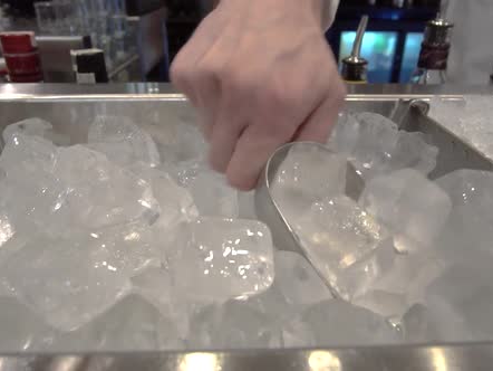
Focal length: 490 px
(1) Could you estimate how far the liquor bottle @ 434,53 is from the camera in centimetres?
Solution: 56.9cm
